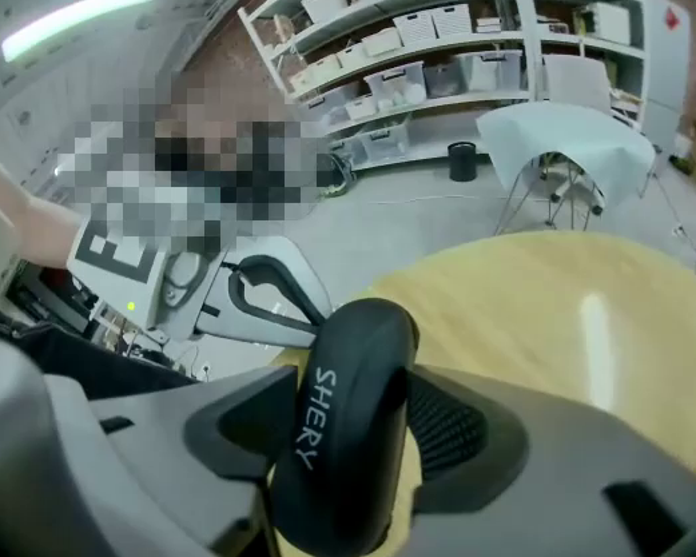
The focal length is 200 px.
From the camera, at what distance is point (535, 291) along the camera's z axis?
132mm

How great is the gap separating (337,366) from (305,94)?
2123mm

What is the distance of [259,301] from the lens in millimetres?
1388

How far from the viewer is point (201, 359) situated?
1.281m

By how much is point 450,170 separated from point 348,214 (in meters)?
0.908

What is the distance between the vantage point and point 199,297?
0.124m

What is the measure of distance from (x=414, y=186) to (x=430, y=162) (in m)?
0.420

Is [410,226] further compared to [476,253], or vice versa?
[410,226]

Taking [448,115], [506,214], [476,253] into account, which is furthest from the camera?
[448,115]

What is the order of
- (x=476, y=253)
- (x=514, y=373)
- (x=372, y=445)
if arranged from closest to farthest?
(x=372, y=445)
(x=514, y=373)
(x=476, y=253)

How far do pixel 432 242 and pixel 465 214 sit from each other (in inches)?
12.66

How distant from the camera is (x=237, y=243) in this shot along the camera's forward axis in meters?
0.142

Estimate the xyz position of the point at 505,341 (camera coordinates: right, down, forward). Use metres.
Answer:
(0.116, 0.048, 0.125)

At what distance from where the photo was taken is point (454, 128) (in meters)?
1.504

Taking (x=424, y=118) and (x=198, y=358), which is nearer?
(x=198, y=358)

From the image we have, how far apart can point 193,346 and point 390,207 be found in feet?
6.350

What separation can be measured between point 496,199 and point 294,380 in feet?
5.058

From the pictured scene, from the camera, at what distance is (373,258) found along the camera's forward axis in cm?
122.4

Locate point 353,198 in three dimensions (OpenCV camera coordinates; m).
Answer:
(0.047, -0.719, 1.727)

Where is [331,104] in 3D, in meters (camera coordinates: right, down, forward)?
(-0.140, -1.459, 1.358)

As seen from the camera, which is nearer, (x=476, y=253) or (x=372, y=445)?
(x=372, y=445)

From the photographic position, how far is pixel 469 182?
4.240ft

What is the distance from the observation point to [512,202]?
1.041 meters
